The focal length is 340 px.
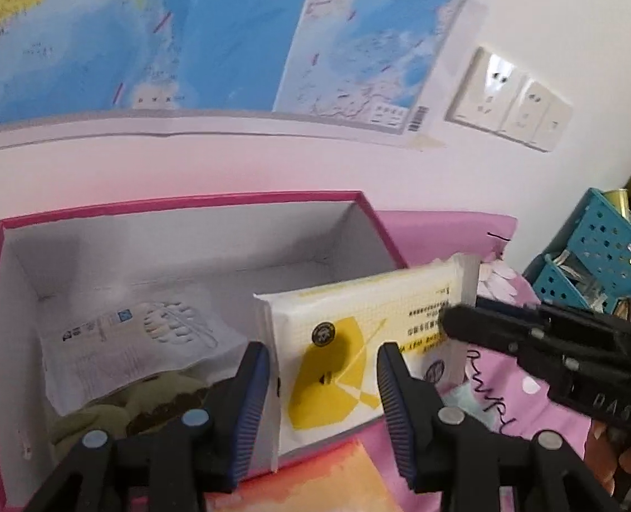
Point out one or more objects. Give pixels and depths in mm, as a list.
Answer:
- white pouch (135,339): 213 mm
- green soft toy (135,401): 168 mm
- blue perforated basket (592,250): 626 mm

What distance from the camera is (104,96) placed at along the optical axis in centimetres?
17.7

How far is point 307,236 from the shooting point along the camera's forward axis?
0.991 ft

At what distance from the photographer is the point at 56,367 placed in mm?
174

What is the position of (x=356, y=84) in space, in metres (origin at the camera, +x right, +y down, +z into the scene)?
(0.032, -0.138, 0.251)

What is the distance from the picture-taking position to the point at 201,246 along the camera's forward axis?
0.846ft

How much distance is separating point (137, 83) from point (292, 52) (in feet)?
0.36

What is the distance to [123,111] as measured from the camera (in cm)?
19.2

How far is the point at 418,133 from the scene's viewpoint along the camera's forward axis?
1.031 ft

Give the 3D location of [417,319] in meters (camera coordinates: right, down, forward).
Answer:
(0.046, 0.028, 0.149)

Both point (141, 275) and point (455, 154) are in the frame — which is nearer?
point (141, 275)

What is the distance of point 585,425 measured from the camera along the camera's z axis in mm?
300

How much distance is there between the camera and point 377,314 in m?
0.14

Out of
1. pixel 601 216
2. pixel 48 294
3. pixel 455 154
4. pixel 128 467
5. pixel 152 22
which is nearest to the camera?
pixel 128 467

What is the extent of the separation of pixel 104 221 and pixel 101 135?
6.3 cm

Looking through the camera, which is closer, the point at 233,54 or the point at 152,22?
the point at 152,22

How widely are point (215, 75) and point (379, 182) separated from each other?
20.2cm

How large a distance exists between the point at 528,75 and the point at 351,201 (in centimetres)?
26.6
